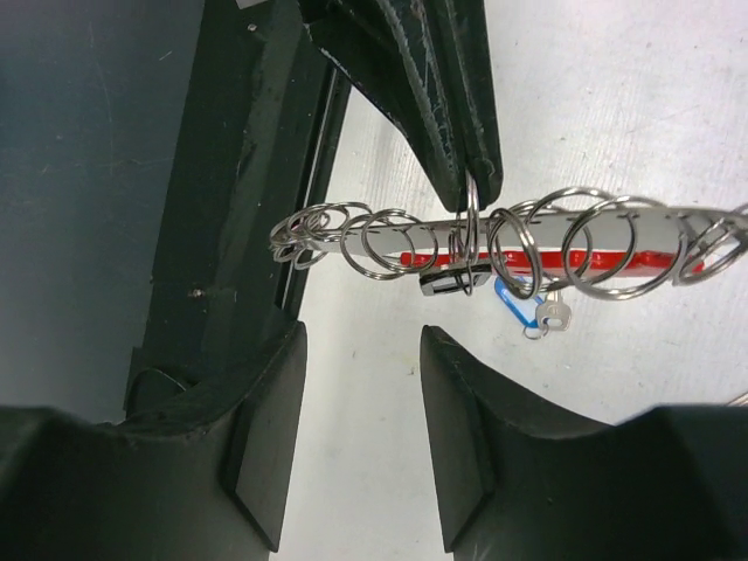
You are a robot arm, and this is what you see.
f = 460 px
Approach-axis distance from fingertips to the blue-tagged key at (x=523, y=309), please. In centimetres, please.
12.2
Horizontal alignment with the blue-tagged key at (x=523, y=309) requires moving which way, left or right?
right
